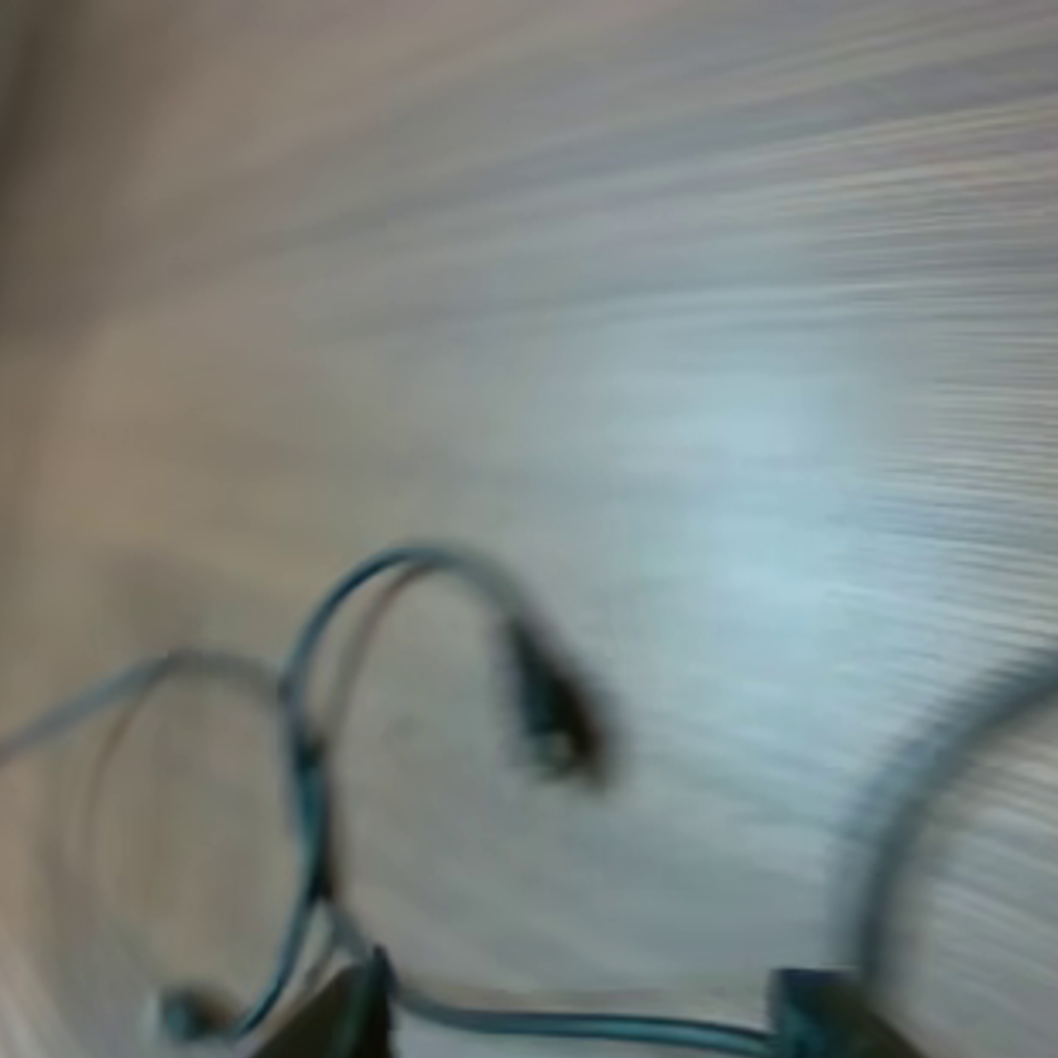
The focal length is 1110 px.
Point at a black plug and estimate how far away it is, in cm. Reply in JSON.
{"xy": [556, 713], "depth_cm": 30.7}
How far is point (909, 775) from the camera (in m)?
0.234
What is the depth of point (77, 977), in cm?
47.1
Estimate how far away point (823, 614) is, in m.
0.257
